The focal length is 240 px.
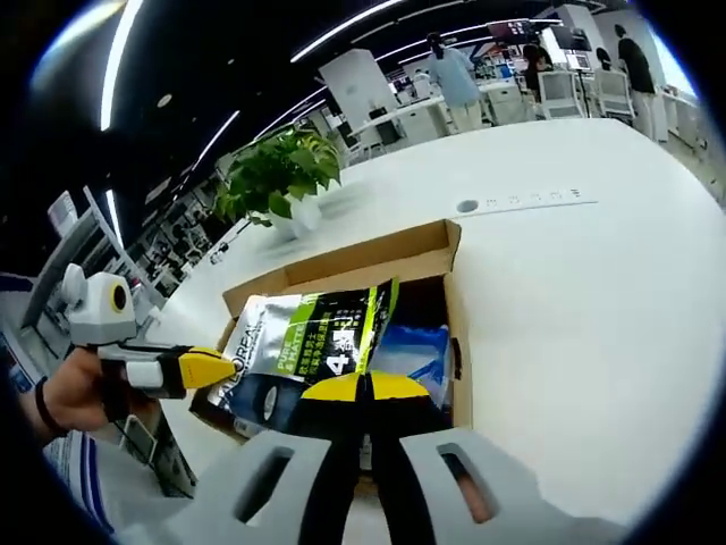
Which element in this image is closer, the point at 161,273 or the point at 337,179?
the point at 337,179

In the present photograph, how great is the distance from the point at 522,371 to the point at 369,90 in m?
5.668

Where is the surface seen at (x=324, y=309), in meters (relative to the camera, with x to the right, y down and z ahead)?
(-0.030, 0.031, 0.179)

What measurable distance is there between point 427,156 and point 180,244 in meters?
6.011

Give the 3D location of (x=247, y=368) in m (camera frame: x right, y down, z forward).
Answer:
(-0.093, 0.081, 0.164)

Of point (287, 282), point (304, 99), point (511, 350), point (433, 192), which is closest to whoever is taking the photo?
point (511, 350)

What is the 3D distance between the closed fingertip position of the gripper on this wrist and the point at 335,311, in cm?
6.1

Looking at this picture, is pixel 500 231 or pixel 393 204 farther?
pixel 393 204

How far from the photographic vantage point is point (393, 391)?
0.297ft

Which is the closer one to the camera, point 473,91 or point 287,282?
point 287,282

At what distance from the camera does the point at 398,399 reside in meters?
0.084

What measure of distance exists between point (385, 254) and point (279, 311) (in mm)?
201

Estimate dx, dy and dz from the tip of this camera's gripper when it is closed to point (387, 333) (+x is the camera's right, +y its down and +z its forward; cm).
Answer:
(1.0, 0.3, 8.1)

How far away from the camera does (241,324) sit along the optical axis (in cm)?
19.7

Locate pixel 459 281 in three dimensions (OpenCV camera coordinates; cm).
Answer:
(12.0, 1.6, 28.3)

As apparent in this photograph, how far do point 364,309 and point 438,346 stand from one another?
0.070 metres

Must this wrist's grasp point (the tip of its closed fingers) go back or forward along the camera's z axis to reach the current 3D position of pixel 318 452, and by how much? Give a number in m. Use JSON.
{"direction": "back", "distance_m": 0.076}

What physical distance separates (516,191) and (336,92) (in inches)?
220.51

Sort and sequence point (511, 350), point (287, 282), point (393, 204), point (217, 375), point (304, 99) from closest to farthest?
point (217, 375), point (511, 350), point (287, 282), point (393, 204), point (304, 99)

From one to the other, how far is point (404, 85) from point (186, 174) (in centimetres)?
562.0

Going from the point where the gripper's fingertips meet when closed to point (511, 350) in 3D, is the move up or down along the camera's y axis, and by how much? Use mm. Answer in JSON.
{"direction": "down", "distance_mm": 23}

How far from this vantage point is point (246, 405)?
0.144 metres

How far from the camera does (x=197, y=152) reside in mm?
4310

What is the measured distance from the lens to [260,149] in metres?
0.477

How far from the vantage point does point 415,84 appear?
3908 mm

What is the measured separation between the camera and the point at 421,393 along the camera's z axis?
0.284 ft

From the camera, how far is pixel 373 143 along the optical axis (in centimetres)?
403.2
